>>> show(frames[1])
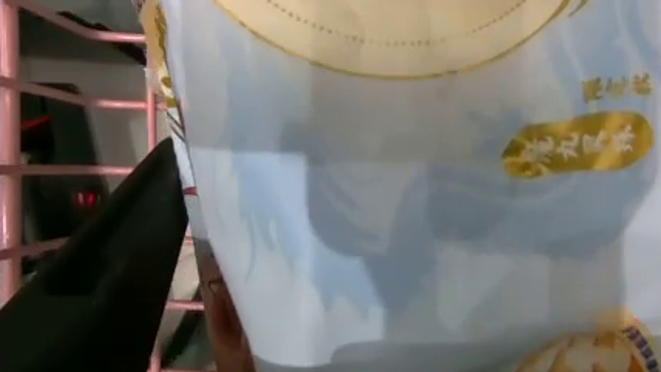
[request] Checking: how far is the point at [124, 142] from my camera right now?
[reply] ~581 mm
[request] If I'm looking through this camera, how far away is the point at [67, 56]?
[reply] ~582 mm
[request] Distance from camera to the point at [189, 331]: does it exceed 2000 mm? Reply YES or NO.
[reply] NO
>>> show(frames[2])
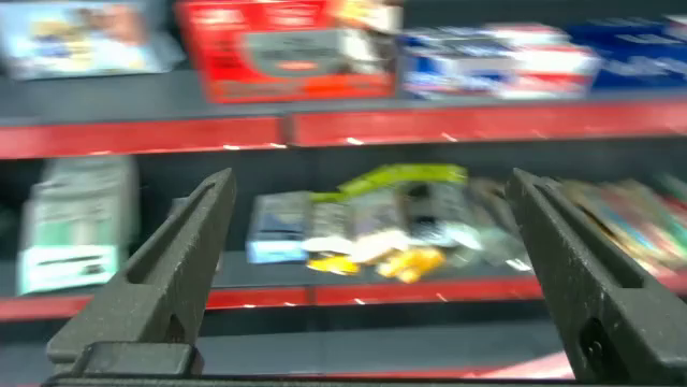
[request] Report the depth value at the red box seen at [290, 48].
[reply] ~404 mm
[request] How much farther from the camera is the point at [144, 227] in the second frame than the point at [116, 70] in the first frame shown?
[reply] 277 mm
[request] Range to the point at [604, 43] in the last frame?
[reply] ~443 mm
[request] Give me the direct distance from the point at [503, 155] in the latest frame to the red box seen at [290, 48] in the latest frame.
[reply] ~669 mm
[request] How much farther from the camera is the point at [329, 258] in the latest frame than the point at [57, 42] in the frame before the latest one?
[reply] 166 mm
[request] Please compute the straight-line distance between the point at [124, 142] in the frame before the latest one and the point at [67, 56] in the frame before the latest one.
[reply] ~120 mm
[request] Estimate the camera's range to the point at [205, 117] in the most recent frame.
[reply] ~428 mm
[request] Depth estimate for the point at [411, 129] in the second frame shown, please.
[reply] ~428 mm
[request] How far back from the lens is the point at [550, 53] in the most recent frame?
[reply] ~405 mm
